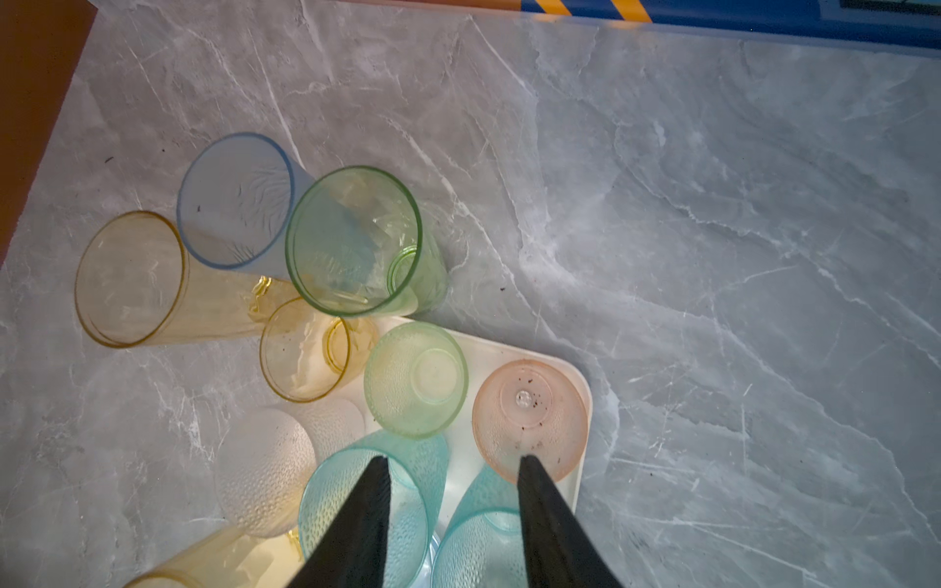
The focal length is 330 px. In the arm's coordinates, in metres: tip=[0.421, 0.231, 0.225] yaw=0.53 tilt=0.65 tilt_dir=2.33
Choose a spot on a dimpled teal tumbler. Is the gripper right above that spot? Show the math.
Dimpled teal tumbler: at (416, 458)
Going straight down, the gripper lands at: (489, 399)
Error right in the image ≈ -0.045 m
Error up in the image ≈ -0.031 m
Image right, in the arm's axes = (cos(yaw), sin(yaw)) = (cos(0.53), sin(0.53)) = (0.863, 0.506)
Image up, in the arm's axes = (-sin(yaw), cos(yaw)) = (-0.506, 0.863)
Move = error right × image right + error up × image up = -0.045 × (0.863, 0.506) + (-0.031) × (-0.506, 0.863) = (-0.023, -0.050) m
Target = tip + move = (0.421, 0.231) + (-0.023, -0.050) = (0.398, 0.181) m
Length of the move = √((-0.023)² + (-0.050)²) = 0.055 m
Lined up (within 0.02 m)? 0.055 ≥ 0.02, so no
